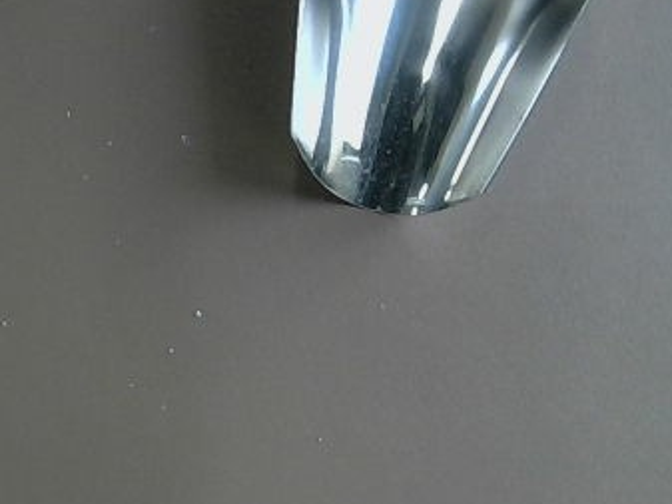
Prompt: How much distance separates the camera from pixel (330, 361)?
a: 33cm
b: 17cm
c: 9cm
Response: a

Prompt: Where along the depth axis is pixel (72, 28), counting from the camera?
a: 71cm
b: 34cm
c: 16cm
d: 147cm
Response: b

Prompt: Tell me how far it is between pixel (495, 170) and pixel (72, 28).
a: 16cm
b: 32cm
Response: a

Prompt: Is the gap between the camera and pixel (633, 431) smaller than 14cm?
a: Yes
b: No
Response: b

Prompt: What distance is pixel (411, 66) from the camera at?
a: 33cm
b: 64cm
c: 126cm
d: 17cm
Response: a

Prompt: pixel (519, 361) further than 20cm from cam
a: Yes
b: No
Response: a

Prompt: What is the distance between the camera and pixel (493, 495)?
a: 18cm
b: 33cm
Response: b

